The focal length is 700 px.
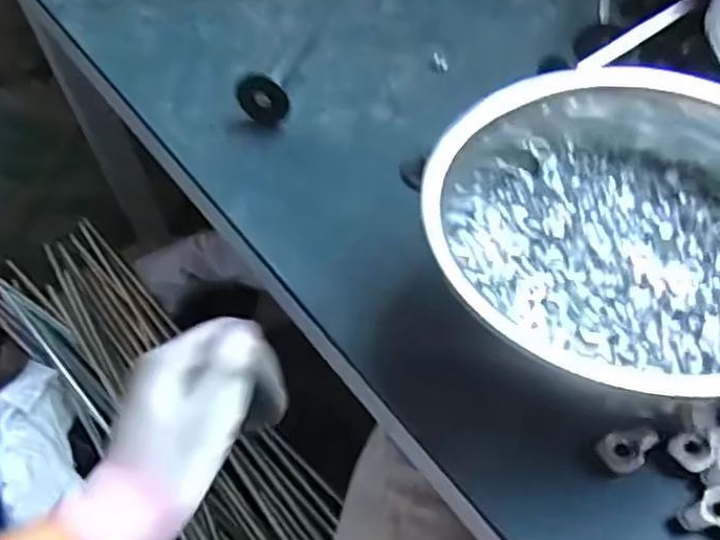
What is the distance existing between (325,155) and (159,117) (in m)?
0.118

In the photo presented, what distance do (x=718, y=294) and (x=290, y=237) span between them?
216 mm

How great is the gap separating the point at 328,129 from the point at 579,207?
0.170 m

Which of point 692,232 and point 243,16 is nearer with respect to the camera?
point 692,232

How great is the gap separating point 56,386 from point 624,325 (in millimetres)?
475

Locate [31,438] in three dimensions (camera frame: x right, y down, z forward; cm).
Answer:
(-25.2, 12.9, 52.3)

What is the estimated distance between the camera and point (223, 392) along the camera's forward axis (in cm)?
32.7

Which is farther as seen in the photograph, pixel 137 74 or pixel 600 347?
pixel 137 74

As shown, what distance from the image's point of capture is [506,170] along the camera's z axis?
1.229 feet

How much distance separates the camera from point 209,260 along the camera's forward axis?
568 mm

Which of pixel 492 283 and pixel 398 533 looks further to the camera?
pixel 398 533

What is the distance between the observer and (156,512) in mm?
311

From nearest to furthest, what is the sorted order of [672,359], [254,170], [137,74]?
[672,359]
[254,170]
[137,74]

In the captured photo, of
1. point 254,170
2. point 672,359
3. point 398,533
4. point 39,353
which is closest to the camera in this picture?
point 672,359

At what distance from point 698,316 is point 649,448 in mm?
63

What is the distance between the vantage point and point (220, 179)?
1.389 ft

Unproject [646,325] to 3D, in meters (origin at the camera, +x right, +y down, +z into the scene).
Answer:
(0.127, 0.025, 0.313)

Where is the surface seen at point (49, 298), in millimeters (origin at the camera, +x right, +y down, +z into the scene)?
(-286, 26, 635)

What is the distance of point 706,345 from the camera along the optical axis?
30.3 centimetres

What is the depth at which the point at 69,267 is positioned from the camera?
64.6 centimetres

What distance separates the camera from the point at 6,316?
612 mm

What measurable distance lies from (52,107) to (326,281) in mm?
665

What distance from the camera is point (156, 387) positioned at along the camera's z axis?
0.325 meters
